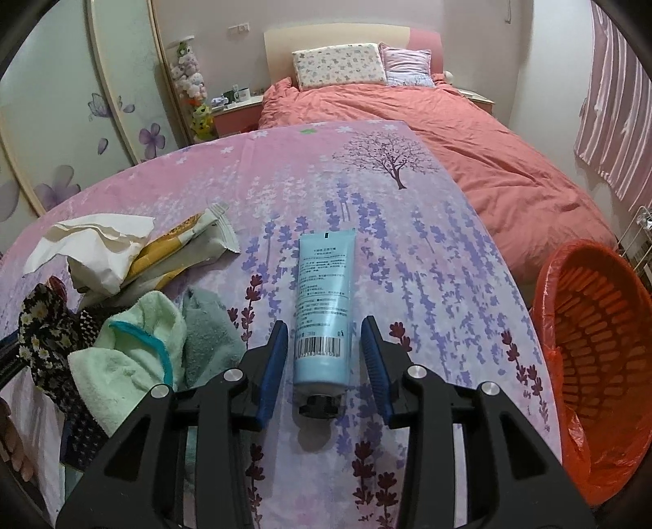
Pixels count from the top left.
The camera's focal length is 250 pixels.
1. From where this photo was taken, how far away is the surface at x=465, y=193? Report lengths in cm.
Roughly 61.5 cm from the viewpoint.
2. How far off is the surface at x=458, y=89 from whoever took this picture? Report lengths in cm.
About 170.8 cm from the camera.
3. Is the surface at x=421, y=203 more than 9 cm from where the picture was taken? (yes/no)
yes
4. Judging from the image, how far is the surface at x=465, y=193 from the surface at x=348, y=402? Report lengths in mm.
About 690 mm.
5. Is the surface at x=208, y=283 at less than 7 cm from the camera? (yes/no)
no
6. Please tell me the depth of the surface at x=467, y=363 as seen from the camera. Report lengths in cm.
I'd say 11.1 cm.
